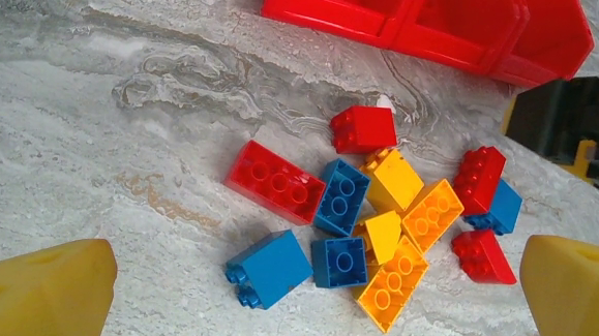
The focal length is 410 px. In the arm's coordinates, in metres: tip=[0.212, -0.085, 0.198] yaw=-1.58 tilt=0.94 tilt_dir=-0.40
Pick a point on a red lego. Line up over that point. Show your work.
Red lego: pixel (260, 175)
Spot straight below the gripper: (173, 270)
Error right in the image ≈ 0.046 m
Error up in the image ≈ 0.060 m
Image right, in the arm's axes = (cos(yaw), sin(yaw)) = (cos(-1.58), sin(-1.58)) = (-0.009, -1.000)
Image up, in the arm's axes = (-sin(yaw), cos(yaw)) = (1.000, -0.009)
Move = error right × image right + error up × image up = 0.046 × (-0.009, -1.000) + 0.060 × (1.000, -0.009) = (0.060, -0.047) m
New position = tip + move = (0.212, -0.085) + (0.060, -0.047) = (0.272, -0.132) m
Length of the move = √(0.060² + (-0.047)²) = 0.076 m
Lined up already (within 0.02 m)? 0.076 ≥ 0.02, so no
